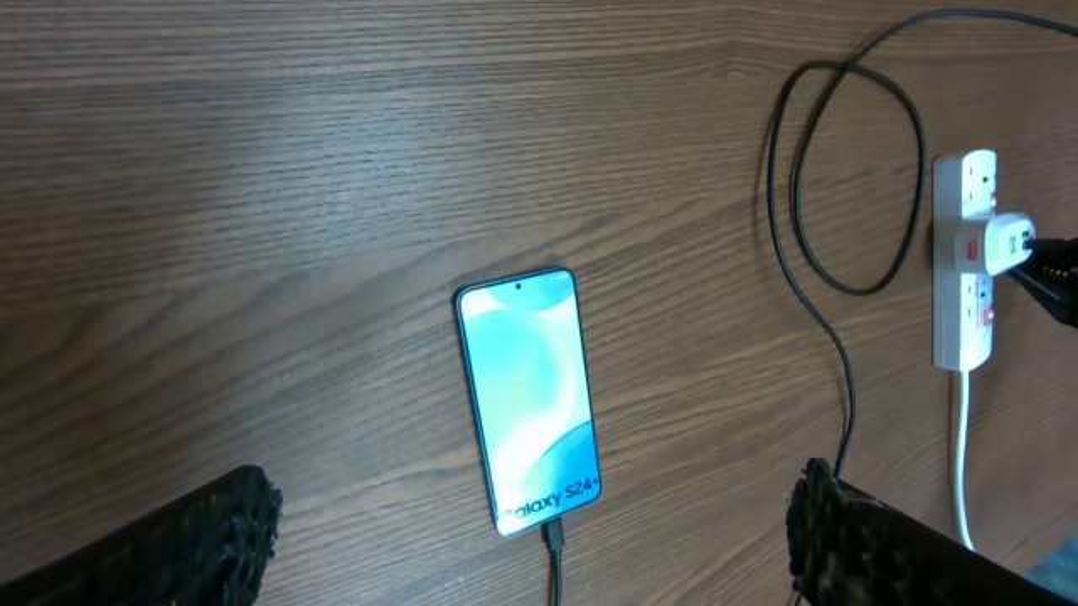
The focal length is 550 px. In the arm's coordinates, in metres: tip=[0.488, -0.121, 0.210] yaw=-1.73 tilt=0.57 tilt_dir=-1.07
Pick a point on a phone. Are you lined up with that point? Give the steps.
Phone: at (517, 312)
Spot straight below the gripper: (350, 322)
Offset right in the picture ≈ 0.092 m
Offset up in the picture ≈ 0.003 m
Picture right, in the arm's axes = (cos(yaw), sin(yaw)) = (cos(-1.73), sin(-1.73)) = (-0.159, -0.987)
Picture up, in the arm's axes = (-sin(yaw), cos(yaw)) = (0.987, -0.159)
Move = offset right × picture right + offset up × picture up = 0.092 × (-0.159, -0.987) + 0.003 × (0.987, -0.159) = (-0.012, -0.091) m
New position = tip + move = (0.488, -0.121) + (-0.012, -0.091) = (0.476, -0.212) m
Length of the move = √((-0.012)² + (-0.091)²) = 0.092 m
Lined up (within 0.02 m)? 0.092 ≥ 0.02, so no
